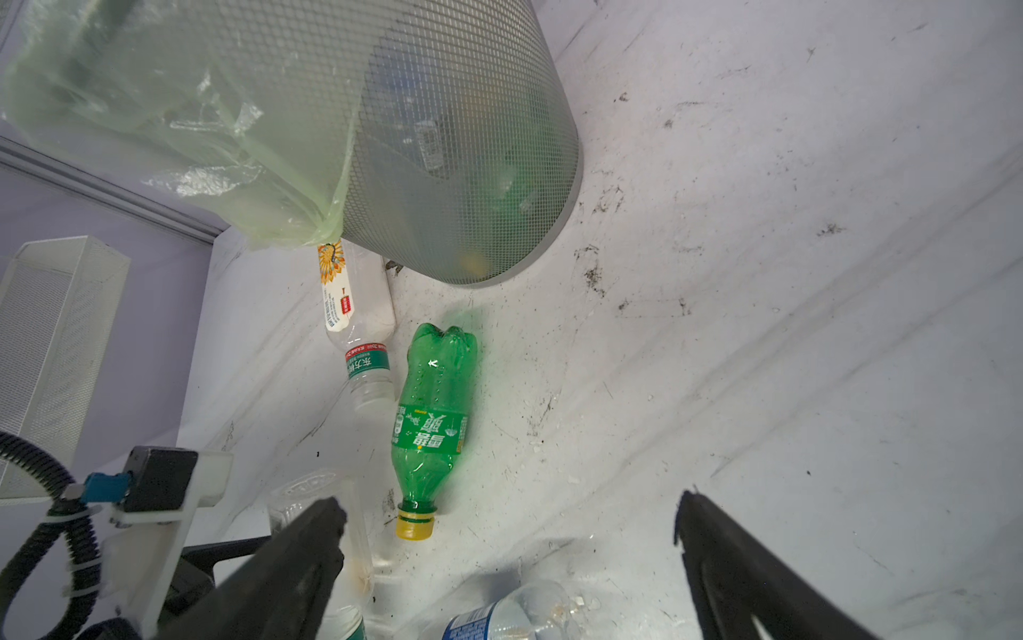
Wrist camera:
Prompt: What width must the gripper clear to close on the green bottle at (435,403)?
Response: roughly 5.8 centimeters

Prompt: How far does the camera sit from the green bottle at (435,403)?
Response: Roughly 29.2 centimeters.

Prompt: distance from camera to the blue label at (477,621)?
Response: Roughly 23.8 centimeters from the viewpoint.

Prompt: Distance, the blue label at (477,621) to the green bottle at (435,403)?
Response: 13.9 centimeters or so.

